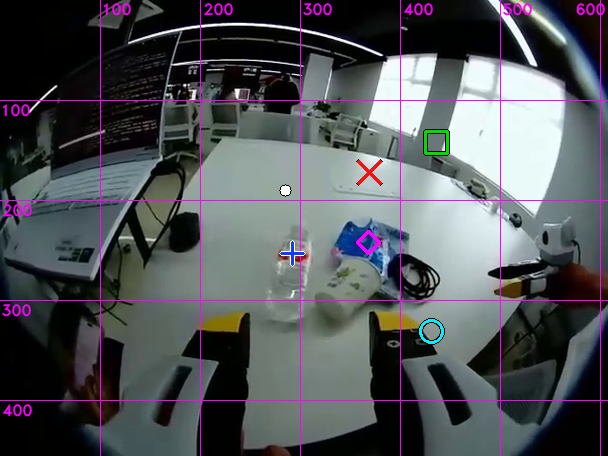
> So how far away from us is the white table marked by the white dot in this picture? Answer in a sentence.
The depth is 55.2 cm.
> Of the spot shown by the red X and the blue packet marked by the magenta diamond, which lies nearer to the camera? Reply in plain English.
The blue packet marked by the magenta diamond, it seems.
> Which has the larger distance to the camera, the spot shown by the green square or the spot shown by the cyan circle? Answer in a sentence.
The spot shown by the green square sits farther back.
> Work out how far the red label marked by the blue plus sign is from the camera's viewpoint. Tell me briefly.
27.6 cm, roughly.
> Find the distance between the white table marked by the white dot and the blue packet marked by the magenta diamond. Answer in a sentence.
My estimate is 29.1 cm.
